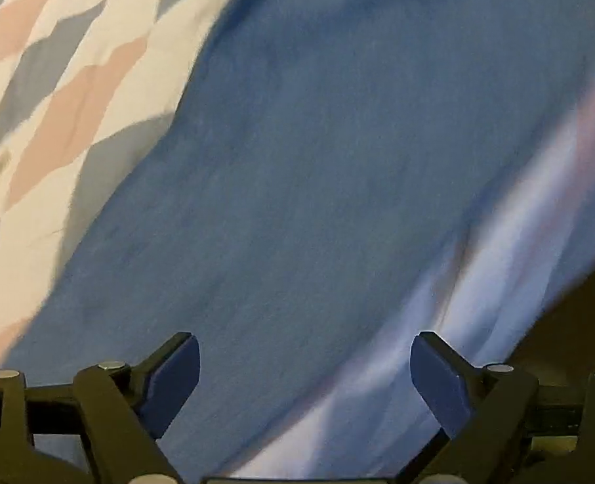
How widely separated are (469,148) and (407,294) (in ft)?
0.289

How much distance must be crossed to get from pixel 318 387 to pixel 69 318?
197mm

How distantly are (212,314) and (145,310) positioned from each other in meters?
0.052

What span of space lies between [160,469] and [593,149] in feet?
0.982

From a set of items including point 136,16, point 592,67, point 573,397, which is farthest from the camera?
point 136,16

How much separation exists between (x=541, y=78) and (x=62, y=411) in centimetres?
28.2

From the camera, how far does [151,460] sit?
6.4 centimetres

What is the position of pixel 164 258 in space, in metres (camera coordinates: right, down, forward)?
(-0.087, 0.011, 0.314)

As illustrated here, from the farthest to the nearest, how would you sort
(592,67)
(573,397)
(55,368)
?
(55,368)
(592,67)
(573,397)

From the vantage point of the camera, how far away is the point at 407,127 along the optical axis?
275 millimetres

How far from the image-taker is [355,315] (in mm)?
256

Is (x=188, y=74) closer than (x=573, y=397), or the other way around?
(x=573, y=397)

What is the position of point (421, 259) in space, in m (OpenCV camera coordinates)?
(0.065, 0.009, 0.253)

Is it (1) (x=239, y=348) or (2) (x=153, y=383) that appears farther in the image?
(1) (x=239, y=348)

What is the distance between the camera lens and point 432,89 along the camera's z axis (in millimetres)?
274

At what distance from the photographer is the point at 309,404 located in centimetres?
26.0

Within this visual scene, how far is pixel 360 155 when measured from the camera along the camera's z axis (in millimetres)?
282

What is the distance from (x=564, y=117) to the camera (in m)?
0.253

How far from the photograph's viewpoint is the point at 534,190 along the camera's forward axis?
0.259 metres

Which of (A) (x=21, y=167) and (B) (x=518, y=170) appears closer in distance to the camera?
(B) (x=518, y=170)

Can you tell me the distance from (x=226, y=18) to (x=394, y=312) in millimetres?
241

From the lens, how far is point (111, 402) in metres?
0.081

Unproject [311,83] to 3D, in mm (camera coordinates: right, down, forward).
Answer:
(9, -103, 307)
